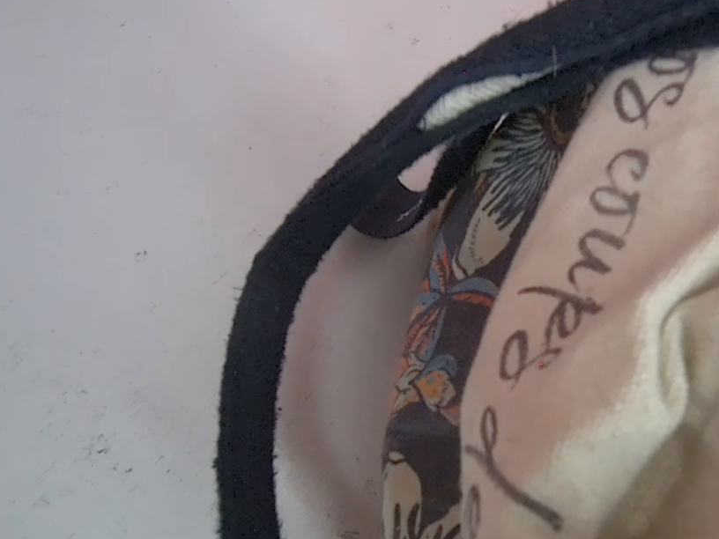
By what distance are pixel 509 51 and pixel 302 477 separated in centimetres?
15.7

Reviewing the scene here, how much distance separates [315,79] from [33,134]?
0.355 ft

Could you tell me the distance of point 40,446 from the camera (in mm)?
193

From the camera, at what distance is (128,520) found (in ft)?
0.627

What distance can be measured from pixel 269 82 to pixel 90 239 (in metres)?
0.097

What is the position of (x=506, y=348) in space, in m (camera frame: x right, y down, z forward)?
(0.023, 0.012, 0.090)

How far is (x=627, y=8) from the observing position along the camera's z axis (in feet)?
0.285

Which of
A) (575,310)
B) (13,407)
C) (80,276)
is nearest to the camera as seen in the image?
(575,310)

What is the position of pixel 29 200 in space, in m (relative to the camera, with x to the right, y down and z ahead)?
(-0.098, -0.018, 0.222)

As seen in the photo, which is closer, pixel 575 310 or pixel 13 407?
pixel 575 310

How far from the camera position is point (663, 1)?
0.083 meters

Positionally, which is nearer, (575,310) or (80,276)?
(575,310)

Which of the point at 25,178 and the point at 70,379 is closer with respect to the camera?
the point at 70,379

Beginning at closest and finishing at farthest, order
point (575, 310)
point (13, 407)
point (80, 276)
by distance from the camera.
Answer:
point (575, 310) < point (13, 407) < point (80, 276)

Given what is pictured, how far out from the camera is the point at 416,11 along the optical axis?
0.334 meters

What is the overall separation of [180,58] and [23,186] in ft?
0.249

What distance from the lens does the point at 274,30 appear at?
290 mm

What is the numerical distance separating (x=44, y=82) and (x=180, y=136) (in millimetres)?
41

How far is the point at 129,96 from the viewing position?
0.821 feet

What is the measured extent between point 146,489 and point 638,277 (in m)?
0.167

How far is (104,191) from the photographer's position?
0.759 feet

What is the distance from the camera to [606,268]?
0.276 feet

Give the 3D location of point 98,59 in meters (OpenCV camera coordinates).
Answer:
(-0.087, -0.068, 0.252)
